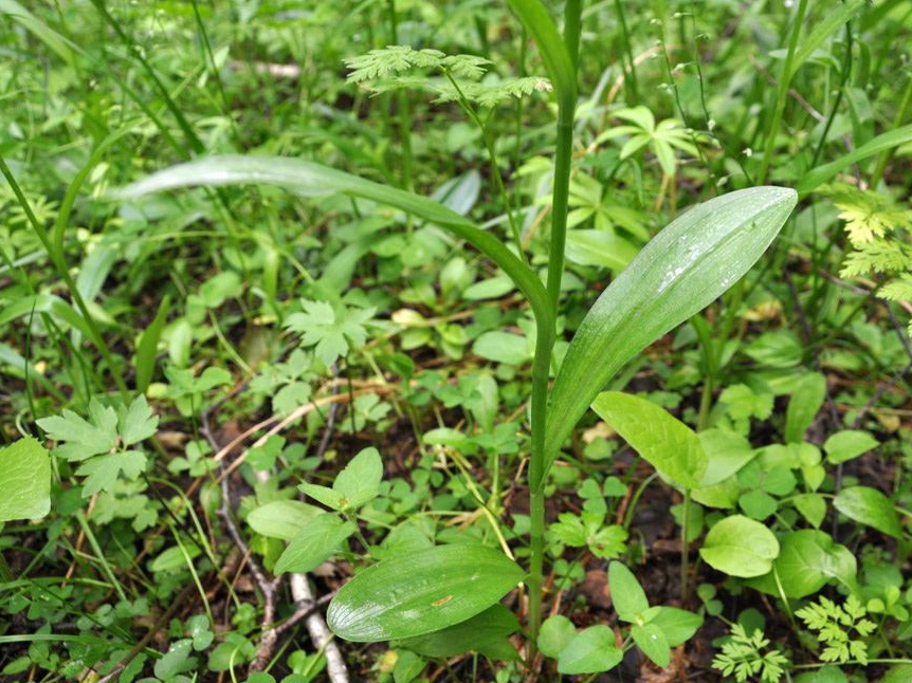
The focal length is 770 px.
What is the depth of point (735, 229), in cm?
31.9
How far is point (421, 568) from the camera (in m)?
0.34
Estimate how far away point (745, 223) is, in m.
0.32
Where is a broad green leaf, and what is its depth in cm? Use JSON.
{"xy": [349, 185], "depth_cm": 22.9}
